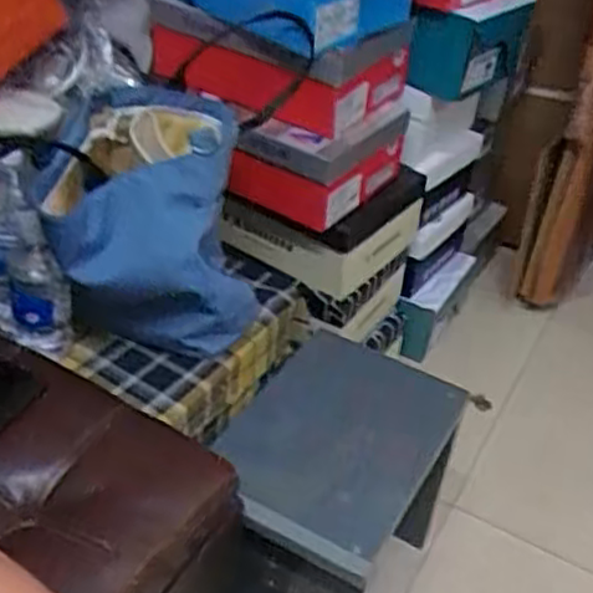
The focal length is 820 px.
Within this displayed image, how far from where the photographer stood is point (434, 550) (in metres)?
1.133

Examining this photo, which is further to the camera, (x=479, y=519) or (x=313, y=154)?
(x=479, y=519)

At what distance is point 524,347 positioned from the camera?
1.455 m

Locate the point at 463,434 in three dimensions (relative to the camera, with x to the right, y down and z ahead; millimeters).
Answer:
(266, 220, 1303)

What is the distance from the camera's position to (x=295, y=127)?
3.536 feet

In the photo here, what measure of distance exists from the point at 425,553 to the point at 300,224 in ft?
1.584

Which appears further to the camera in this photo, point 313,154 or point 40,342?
point 313,154

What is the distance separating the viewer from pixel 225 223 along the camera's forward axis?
4.066ft

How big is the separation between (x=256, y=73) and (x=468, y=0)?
333 millimetres

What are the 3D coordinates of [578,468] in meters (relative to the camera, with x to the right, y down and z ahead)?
(0.447, 0.272, 1.290)

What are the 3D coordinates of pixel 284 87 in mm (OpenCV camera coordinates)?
(-16, -273, 1061)

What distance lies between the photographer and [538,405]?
137.7cm

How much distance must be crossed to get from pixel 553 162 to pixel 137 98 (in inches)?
28.46

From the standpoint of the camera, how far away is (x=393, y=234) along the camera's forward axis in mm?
1209

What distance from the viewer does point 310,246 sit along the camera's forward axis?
3.808 feet

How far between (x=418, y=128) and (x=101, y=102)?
52.4 cm

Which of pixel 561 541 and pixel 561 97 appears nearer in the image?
pixel 561 541

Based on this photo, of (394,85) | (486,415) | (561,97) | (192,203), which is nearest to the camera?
(192,203)

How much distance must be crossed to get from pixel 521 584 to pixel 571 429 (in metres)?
0.340

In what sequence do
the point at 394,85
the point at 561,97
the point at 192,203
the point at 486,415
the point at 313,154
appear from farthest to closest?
the point at 561,97
the point at 486,415
the point at 394,85
the point at 313,154
the point at 192,203

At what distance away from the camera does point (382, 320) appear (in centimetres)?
128.7

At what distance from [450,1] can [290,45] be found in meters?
0.258

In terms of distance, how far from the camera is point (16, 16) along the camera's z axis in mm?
1056
